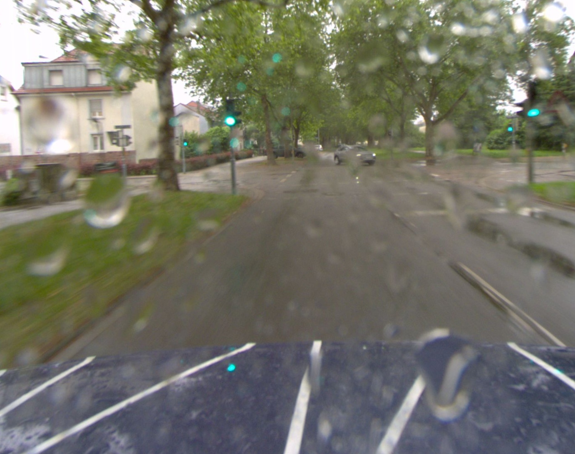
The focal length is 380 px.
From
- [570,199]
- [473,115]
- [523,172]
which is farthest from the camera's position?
[473,115]

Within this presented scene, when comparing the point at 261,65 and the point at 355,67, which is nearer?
the point at 355,67

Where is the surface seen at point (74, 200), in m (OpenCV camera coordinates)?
(-8.85, -1.22, 16.75)

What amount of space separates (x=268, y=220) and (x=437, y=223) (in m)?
3.80

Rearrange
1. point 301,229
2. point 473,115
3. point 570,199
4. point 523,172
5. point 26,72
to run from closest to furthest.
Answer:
point 301,229, point 570,199, point 523,172, point 26,72, point 473,115

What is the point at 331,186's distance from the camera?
15.7m

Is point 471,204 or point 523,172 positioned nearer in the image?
point 471,204

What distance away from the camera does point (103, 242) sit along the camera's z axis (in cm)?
714

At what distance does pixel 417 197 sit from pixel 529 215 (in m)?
3.63

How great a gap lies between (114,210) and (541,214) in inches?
430

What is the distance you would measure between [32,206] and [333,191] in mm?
10834

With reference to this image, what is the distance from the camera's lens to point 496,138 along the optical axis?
162 feet

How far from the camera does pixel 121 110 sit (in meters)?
33.1

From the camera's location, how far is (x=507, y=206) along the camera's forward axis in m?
9.35

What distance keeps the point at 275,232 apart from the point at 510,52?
25.1 meters

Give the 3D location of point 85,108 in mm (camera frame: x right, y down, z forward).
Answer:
(-17514, -10415, 33255)

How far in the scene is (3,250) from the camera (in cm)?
711

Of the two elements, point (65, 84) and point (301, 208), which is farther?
point (65, 84)

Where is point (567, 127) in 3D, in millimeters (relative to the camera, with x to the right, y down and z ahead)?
(27550, -9523, 33934)

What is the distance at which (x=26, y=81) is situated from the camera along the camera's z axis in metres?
33.1

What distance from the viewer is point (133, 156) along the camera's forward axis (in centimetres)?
3400

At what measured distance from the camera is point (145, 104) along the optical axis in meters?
35.4

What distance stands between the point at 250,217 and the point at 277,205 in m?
1.82
